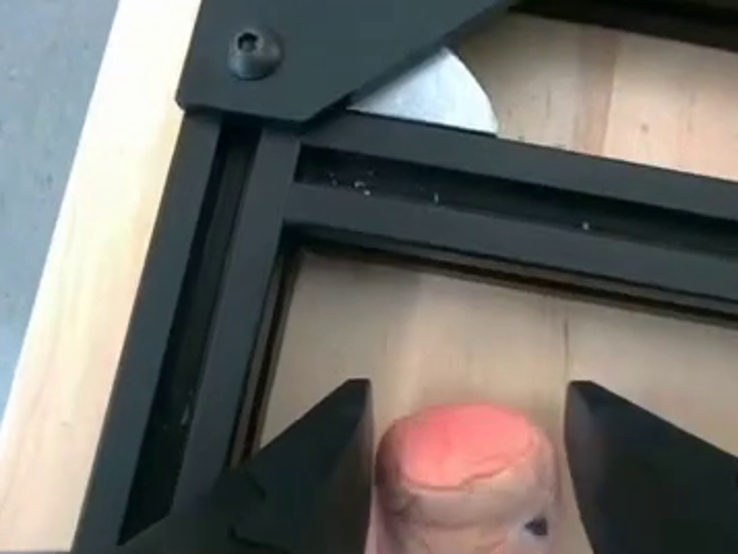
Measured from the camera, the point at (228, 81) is eleven centimetres away.
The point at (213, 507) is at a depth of six centimetres.
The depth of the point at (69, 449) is twelve centimetres.
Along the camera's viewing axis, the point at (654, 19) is thirteen centimetres out.
